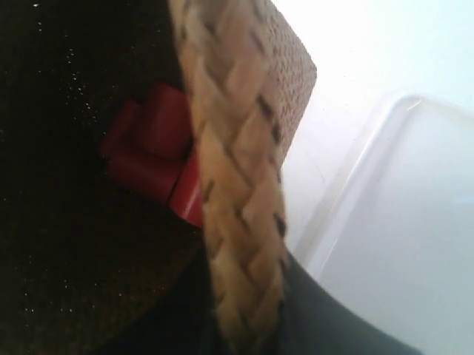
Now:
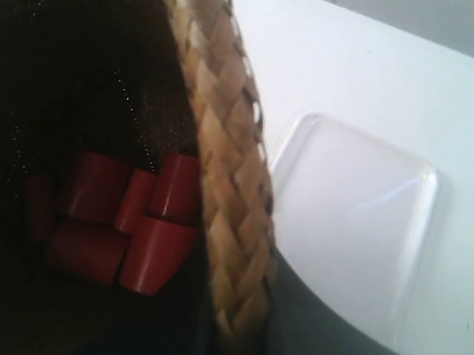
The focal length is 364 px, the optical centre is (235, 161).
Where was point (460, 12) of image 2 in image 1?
out of view
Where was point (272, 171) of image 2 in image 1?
[350, 168]
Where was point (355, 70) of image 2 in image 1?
out of view
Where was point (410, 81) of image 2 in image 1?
out of view
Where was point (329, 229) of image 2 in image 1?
[421, 249]
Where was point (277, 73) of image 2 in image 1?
[366, 40]
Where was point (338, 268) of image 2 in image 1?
[428, 301]
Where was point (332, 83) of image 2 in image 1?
[442, 52]
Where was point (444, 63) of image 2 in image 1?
out of view
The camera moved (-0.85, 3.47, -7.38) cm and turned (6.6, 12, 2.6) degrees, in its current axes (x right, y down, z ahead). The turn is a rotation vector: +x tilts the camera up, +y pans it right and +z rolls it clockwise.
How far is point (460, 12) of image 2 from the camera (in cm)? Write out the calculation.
Same point in image 1: out of view, so can't triangulate
Estimated depth: about 55.8 cm
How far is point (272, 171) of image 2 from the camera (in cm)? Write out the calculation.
Same point in image 1: (350, 168)
Lens distortion: small
Corrected for the turn = (350, 168) rotated by (-6.6, -12, -2.6) degrees = (272, 206)
Shift in y = 206 - 171 = 35 px
Pixels from centre = 206 - 161 = 45 px
Depth = (focal length * move down - pixels from centre * move ahead) / shift = (364 * 3.47 - 45 * (-7.38)) / 35 = (1263.08 - (-332.1)) / 35 = 1595.18 / 35 = 45.6 cm
